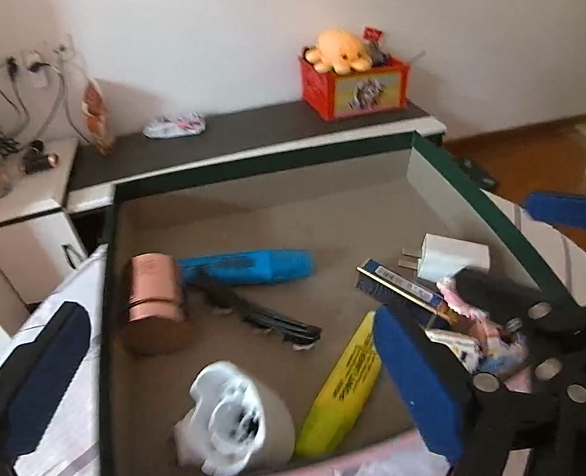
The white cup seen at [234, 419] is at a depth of 16.3 cm.
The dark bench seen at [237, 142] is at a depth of 104.2 cm.
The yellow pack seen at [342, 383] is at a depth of 20.2 cm.
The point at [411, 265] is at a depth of 28.2 cm.
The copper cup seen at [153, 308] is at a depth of 20.3 cm.
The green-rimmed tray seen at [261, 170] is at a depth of 30.7 cm.
